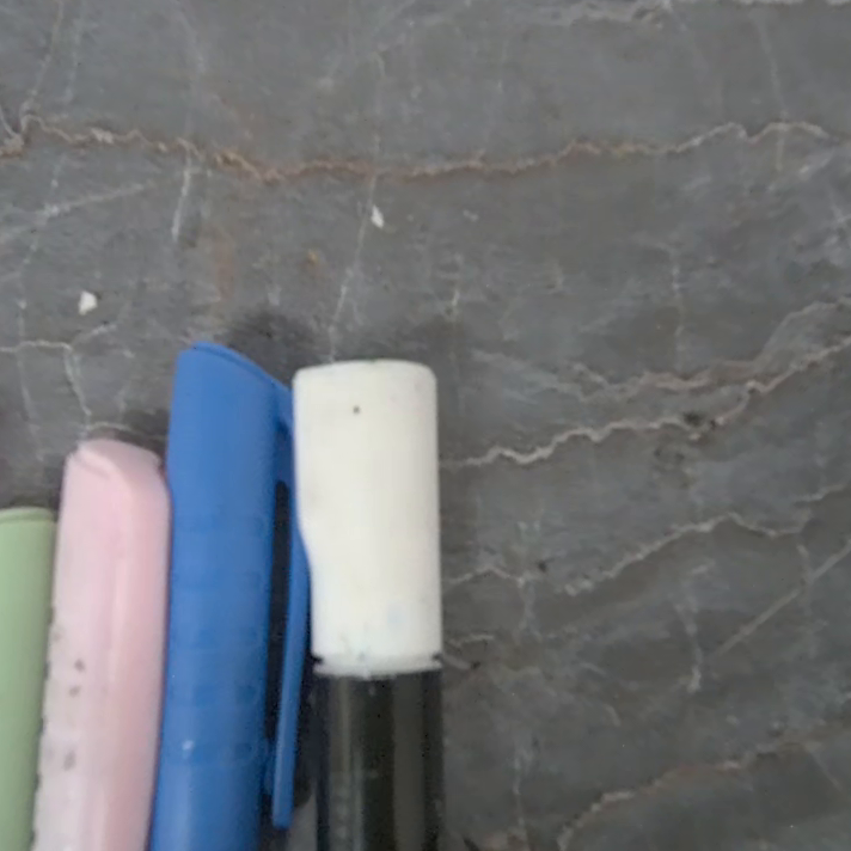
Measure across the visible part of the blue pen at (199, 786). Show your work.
Real size ≈ 1.4 cm
Edges: (155, 784), (273, 790)
Size in the image = √((273 - 155)² + (790 - 784)²) = 118 px
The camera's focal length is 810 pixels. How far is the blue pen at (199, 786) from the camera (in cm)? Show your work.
Depth = focal length · real size / size in the image = 810 · 1.4 / 118 = 9.6 cm
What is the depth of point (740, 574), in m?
0.095
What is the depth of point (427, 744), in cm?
8.7
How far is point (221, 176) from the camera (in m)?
0.105
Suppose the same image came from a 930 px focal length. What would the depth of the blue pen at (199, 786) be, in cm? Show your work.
Depth = focal length · real size / size in the image = 930 · 1.4 / 118 = 11.0 cm
